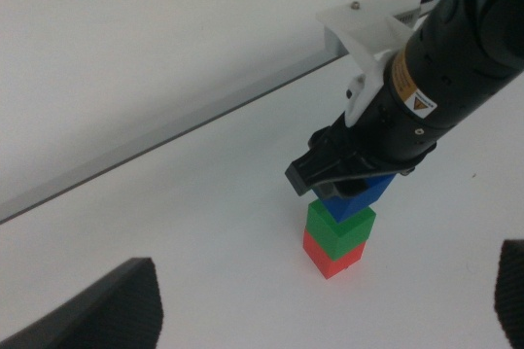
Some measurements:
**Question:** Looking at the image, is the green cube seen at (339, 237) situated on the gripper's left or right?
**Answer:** Confirmed: right.

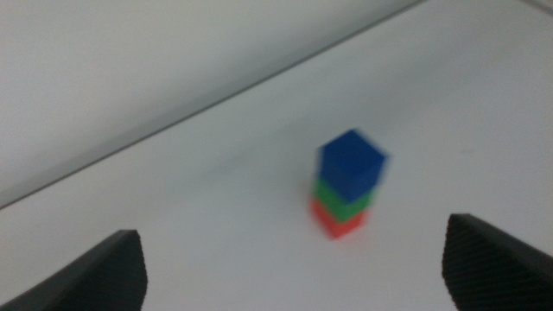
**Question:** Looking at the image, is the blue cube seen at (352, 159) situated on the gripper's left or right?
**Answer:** Confirmed: right.

